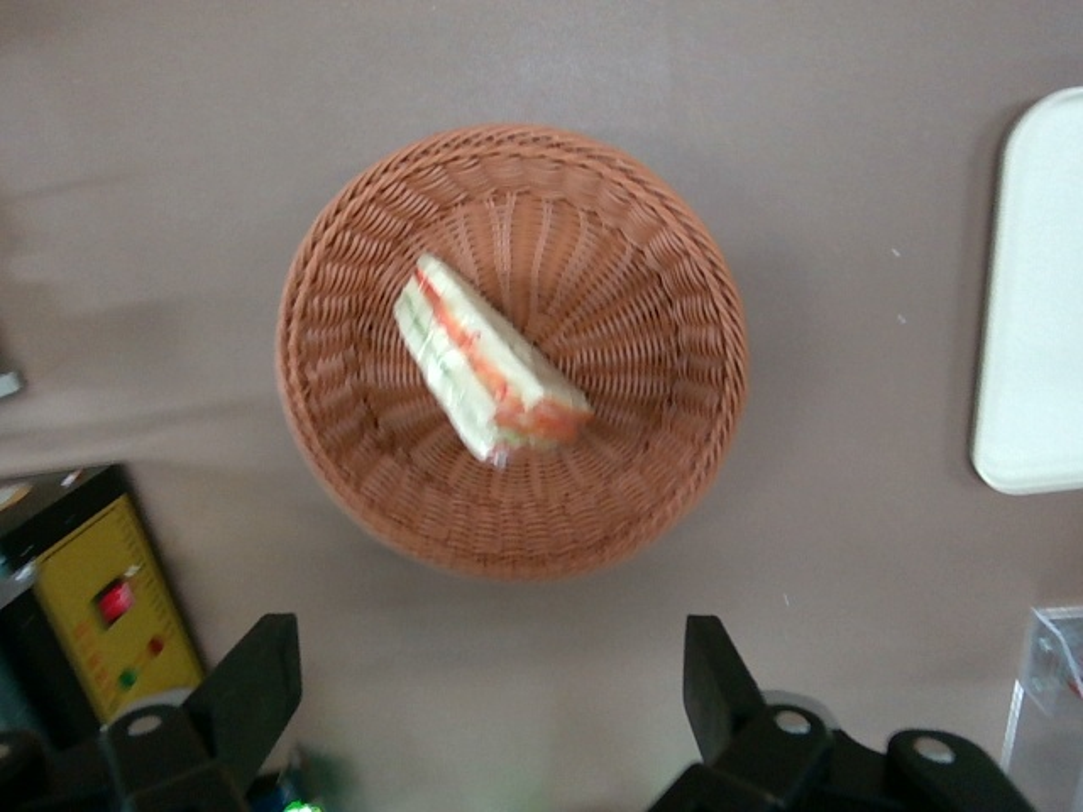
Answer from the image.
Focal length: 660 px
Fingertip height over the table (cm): 31
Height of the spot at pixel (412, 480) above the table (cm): 2
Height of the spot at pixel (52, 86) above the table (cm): 0
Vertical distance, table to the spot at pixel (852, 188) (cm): 0
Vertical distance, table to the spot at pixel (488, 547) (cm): 5
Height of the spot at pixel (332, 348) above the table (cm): 3
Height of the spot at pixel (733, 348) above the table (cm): 6
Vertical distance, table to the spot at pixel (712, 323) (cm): 4
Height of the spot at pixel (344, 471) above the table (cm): 5
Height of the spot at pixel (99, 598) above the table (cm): 8
